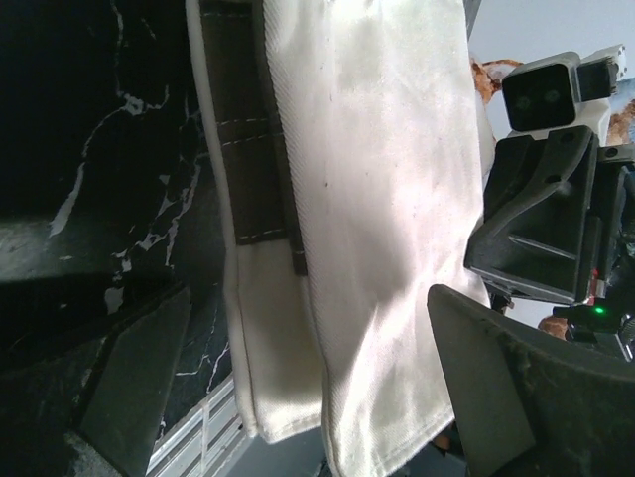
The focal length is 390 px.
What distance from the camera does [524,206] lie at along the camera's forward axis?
19.9 centimetres

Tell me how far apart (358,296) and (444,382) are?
0.08 metres

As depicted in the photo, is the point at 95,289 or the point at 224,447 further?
the point at 224,447

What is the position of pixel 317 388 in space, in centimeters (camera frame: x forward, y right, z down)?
(13.8, 0.3, 5.2)

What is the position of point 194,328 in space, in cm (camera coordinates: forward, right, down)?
(17.0, -5.0, 3.8)

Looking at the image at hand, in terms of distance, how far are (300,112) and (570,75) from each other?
0.22 metres

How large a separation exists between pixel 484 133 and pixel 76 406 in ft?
0.67

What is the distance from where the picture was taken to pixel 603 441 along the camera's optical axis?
6.1 centimetres

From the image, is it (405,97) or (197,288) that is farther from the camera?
(197,288)

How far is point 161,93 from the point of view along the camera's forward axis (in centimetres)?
10.9

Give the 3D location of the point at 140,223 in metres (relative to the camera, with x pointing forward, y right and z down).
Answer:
(0.120, -0.052, -0.006)

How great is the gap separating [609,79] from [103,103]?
28.4 cm

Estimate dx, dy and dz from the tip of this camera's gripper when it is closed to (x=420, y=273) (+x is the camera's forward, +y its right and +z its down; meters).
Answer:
(0.004, 0.044, -0.006)

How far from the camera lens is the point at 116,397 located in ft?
0.31

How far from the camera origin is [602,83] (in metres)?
0.24

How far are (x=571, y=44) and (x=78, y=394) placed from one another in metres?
0.73

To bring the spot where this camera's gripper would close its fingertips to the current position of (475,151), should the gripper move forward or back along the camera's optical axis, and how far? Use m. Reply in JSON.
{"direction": "forward", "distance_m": 0.025}

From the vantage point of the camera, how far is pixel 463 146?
16.9 cm

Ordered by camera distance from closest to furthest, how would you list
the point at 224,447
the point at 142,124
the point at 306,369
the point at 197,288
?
the point at 142,124 → the point at 306,369 → the point at 197,288 → the point at 224,447

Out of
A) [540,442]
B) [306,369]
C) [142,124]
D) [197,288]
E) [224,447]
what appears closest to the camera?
[540,442]

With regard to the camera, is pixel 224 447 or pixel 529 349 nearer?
pixel 529 349

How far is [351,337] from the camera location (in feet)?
0.39

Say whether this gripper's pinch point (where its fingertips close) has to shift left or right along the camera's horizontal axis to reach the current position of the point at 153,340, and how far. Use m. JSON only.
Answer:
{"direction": "left", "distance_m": 0.046}

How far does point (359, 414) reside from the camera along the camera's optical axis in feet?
0.45

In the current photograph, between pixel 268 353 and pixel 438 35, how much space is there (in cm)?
13.7

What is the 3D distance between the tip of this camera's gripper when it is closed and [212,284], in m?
0.05

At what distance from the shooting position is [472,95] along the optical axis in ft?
0.56
